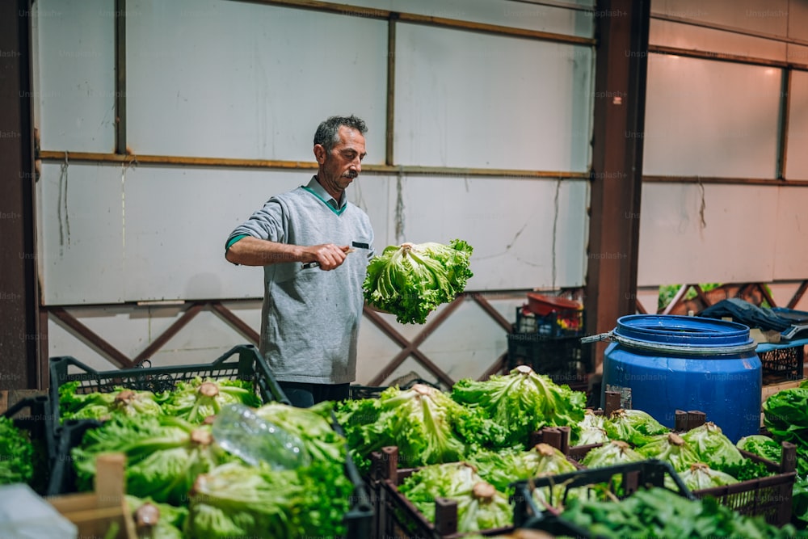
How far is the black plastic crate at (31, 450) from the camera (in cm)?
222.5
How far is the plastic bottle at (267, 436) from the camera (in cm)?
182.2
